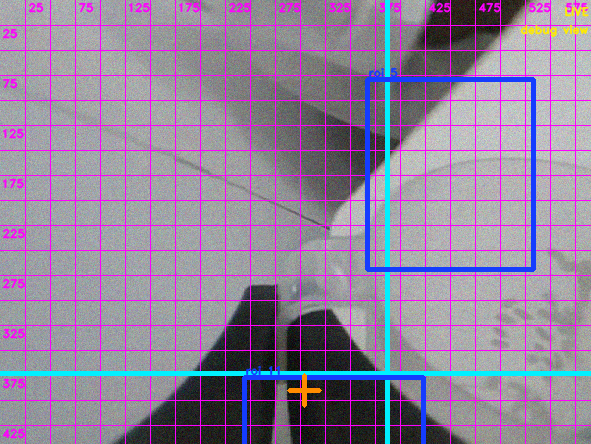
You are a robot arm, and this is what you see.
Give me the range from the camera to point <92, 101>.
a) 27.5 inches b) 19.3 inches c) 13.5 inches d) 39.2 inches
a) 27.5 inches
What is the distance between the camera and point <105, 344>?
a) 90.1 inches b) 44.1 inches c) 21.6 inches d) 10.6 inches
c) 21.6 inches
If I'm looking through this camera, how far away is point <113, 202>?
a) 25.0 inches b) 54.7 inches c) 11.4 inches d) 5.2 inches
a) 25.0 inches
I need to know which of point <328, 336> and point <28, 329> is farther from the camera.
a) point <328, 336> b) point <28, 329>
b) point <28, 329>
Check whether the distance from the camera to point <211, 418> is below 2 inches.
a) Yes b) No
b) No
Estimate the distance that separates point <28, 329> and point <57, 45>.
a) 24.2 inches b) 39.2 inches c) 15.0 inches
c) 15.0 inches
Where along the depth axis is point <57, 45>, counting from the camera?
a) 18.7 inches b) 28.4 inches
b) 28.4 inches
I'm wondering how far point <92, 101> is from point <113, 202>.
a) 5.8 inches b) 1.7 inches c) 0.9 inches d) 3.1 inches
a) 5.8 inches
